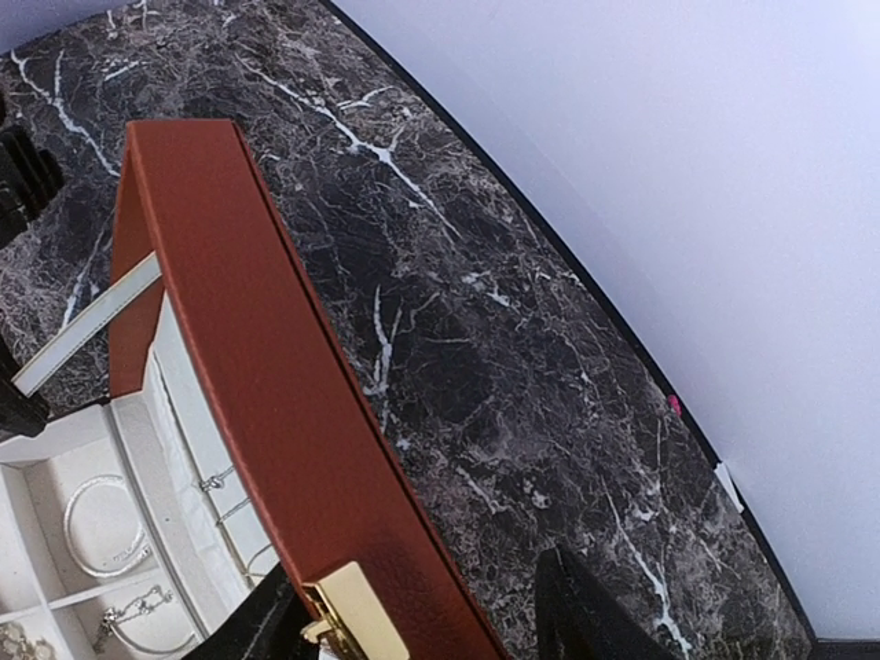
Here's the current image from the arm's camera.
Sideways distance, fingertips to the gold clasp, in centimeters?

left: 1.1 cm

